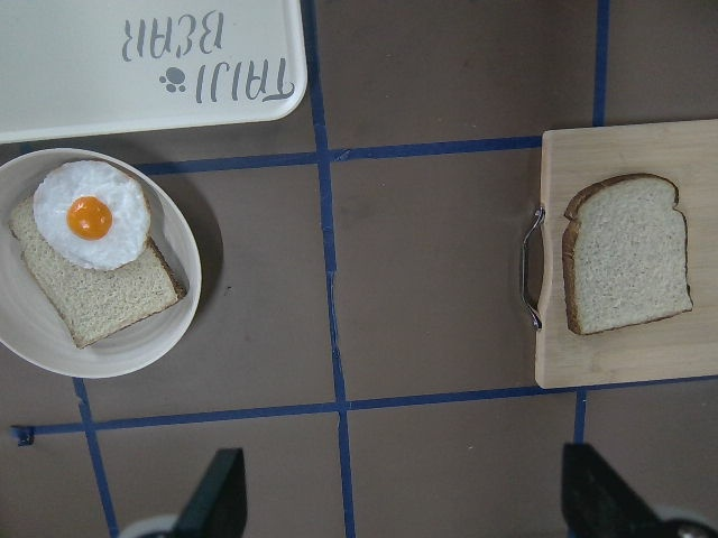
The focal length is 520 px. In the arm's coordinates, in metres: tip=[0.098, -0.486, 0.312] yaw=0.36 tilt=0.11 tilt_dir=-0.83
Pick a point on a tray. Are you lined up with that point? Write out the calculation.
Tray: at (677, 346)
Spot straight below the gripper: (360, 260)
Offset right in the picture ≈ 0.297 m
Offset up in the picture ≈ -0.093 m
Picture right, in the arm's axes = (cos(yaw), sin(yaw)) = (cos(0.36), sin(0.36)) = (0.936, 0.352)
Picture up, in the arm's axes = (-sin(yaw), cos(yaw)) = (-0.352, 0.936)
Move = offset right · picture right + offset up · picture up = 0.297 · (0.936, 0.352) + (-0.093) · (-0.352, 0.936) = (0.311, 0.017) m
Target = tip + move = (0.098, -0.486) + (0.311, 0.017) = (0.409, -0.469) m
Distance to move = √(0.311² + 0.017²) = 0.311 m
Lined up (within 0.02 m)? 0.311 ≥ 0.02, so no
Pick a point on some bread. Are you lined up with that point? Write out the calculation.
Bread: at (624, 246)
Spot straight below the gripper: (360, 260)
Offset right in the picture ≈ 0.227 m
Offset up in the picture ≈ 0.011 m
Picture right, in the arm's axes = (cos(yaw), sin(yaw)) = (cos(0.36), sin(0.36)) = (0.936, 0.352)
Picture up, in the arm's axes = (-sin(yaw), cos(yaw)) = (-0.352, 0.936)
Move = offset right · picture right + offset up · picture up = 0.227 · (0.936, 0.352) + 0.011 · (-0.352, 0.936) = (0.209, 0.090) m
Target = tip + move = (0.098, -0.486) + (0.209, 0.090) = (0.307, -0.396) m
Distance to move = √(0.209² + 0.090²) = 0.228 m
Lined up (within 0.02 m)? 0.228 ≥ 0.02, so no
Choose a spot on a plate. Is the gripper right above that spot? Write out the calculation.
Plate: at (34, 331)
Spot straight below the gripper: (360, 260)
Offset right in the picture ≈ -0.293 m
Offset up in the picture ≈ -0.053 m
Picture right, in the arm's axes = (cos(yaw), sin(yaw)) = (cos(0.36), sin(0.36)) = (0.936, 0.352)
Picture up, in the arm's axes = (-sin(yaw), cos(yaw)) = (-0.352, 0.936)
Move = offset right · picture right + offset up · picture up = -0.293 · (0.936, 0.352) + (-0.053) · (-0.352, 0.936) = (-0.256, -0.153) m
Target = tip + move = (0.098, -0.486) + (-0.256, -0.153) = (-0.158, -0.639) m
Distance to move = √((-0.256)² + (-0.153)²) = 0.298 m
Lined up (within 0.02 m)? 0.298 ≥ 0.02, so no
